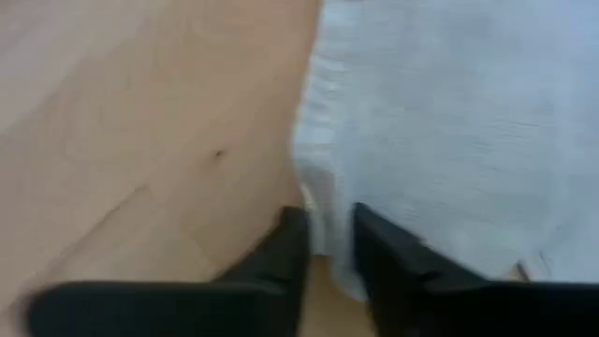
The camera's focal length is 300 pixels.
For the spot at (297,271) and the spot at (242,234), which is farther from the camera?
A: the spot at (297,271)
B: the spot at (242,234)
B: the spot at (242,234)
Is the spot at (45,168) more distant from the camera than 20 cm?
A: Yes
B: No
B: No
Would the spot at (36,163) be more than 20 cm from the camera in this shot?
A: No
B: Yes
A: No
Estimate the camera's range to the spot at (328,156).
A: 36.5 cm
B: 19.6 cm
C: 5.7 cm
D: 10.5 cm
D: 10.5 cm
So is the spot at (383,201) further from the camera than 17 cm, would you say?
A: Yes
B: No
B: No
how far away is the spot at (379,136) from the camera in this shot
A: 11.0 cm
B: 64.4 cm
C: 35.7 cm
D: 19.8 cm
A: 11.0 cm
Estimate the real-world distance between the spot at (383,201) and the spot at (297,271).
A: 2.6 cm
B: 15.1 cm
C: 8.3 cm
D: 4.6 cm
D: 4.6 cm
